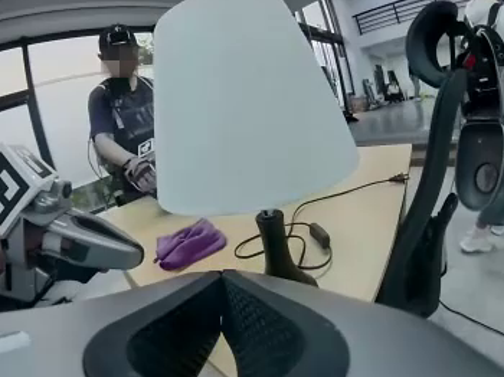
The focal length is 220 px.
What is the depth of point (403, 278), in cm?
38.8
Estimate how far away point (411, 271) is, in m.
0.417
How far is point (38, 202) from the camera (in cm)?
17.6
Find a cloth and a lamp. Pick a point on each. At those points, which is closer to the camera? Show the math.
Cloth: at (189, 242), depth ≈ 41.9 cm
Lamp: at (248, 104), depth ≈ 14.1 cm
Compare the depths: 14.1 < 41.9
Answer: lamp
